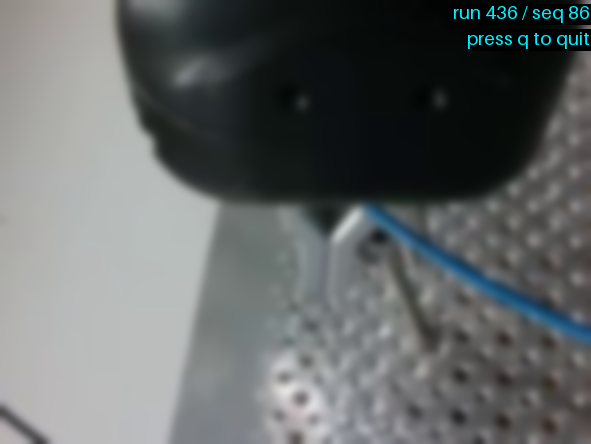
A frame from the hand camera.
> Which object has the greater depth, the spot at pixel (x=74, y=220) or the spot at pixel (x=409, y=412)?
spot at pixel (x=74, y=220)
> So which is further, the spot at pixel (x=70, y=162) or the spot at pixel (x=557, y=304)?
spot at pixel (x=70, y=162)
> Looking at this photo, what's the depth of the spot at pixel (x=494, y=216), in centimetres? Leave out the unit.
34.0
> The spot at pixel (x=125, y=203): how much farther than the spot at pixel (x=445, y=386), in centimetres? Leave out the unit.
101.9
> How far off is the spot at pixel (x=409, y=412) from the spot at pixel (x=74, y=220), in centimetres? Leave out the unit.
117.1
